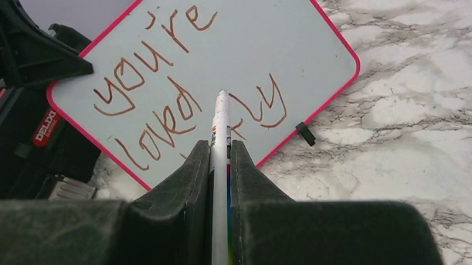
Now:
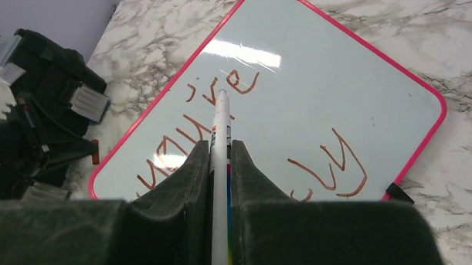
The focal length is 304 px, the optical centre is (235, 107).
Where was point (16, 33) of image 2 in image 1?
[50, 28]
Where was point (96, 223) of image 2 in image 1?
on the gripper
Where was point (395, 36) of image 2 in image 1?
[451, 49]
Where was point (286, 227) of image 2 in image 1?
on the gripper
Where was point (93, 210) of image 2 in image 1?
on the gripper
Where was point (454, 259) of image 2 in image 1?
out of view
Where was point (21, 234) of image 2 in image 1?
on the gripper
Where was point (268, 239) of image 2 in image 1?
on the gripper
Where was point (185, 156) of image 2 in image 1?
hidden
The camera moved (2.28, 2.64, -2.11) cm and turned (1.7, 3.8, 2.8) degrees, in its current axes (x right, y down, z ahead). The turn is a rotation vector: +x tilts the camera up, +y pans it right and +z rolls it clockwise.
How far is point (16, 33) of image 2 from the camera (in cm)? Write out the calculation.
In image 1: (50, 28)
Lens distortion: small
With the camera's turn undone = (50, 28) rotated by (-1.7, -3.8, -2.8) degrees = (19, 44)
Disparity in y = 44 - 33 = 11 px
Pixels from centre = 44 - 107 = -63 px
Depth = (focal length * move down - pixels from centre * move ahead) / disparity = (304 * 2.64 - (-63) * (-2.11)) / 11 = (802.56 - 132.93) / 11 = 669.63 / 11 = 60.9 cm
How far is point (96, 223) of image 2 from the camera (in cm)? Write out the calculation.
In image 1: it moves with the camera, so can't triangulate
Depth by eye ~ 3.5 cm
